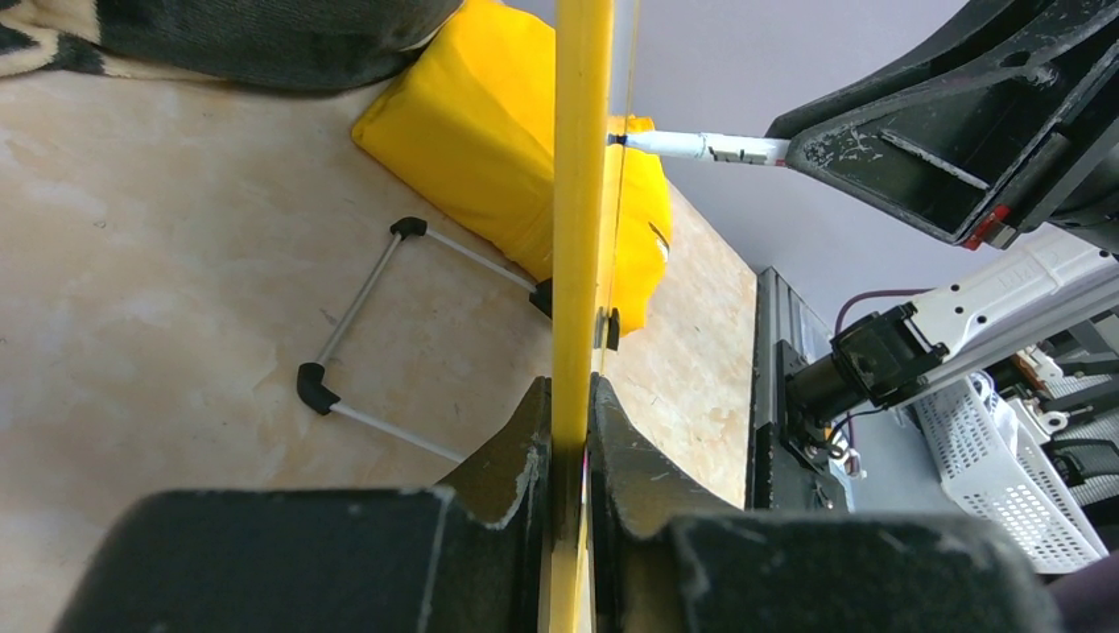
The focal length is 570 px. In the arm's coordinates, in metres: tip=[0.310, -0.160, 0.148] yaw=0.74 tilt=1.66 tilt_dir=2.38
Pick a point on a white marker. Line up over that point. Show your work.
White marker: pixel (721, 148)
Going straight down, the gripper lands at: (360, 568)
Gap right in the picture: about 0.034 m
Gap up in the picture: about 0.098 m
Picture right, in the arm's axes = (cos(yaw), sin(yaw)) = (cos(0.74), sin(0.74)) = (0.738, 0.674)
Picture up, in the arm's axes = (-sin(yaw), cos(yaw)) = (-0.674, 0.738)
Move = gap right * picture right + gap up * picture up = 0.034 * (0.738, 0.674) + 0.098 * (-0.674, 0.738) = (-0.041, 0.095) m
Goal = tip + move = (0.310, -0.160) + (-0.041, 0.095) = (0.269, -0.065) m
Distance to move = sqrt((-0.041)^2 + 0.095^2) = 0.103 m
Lined up before the move (within 0.02 m)? 0.103 >= 0.02, so no
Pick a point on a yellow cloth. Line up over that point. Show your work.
Yellow cloth: pixel (455, 125)
Going straight down, the gripper lands at: (360, 568)
Gap right in the picture: about -0.031 m, after correcting for the viewing angle (in raw pixels, the point is right of the landing spot)
Gap up in the picture: about 0.261 m
Picture right, in the arm's axes = (cos(yaw), sin(yaw)) = (cos(0.74), sin(0.74)) = (0.738, 0.674)
Picture up, in the arm's axes = (-sin(yaw), cos(yaw)) = (-0.674, 0.738)
Move = gap right * picture right + gap up * picture up = -0.031 * (0.738, 0.674) + 0.261 * (-0.674, 0.738) = (-0.199, 0.172) m
Goal = tip + move = (0.310, -0.160) + (-0.199, 0.172) = (0.111, 0.012) m
Distance to move = sqrt((-0.199)^2 + 0.172^2) = 0.263 m
Lined up before the move (within 0.02 m)? 0.263 >= 0.02, so no
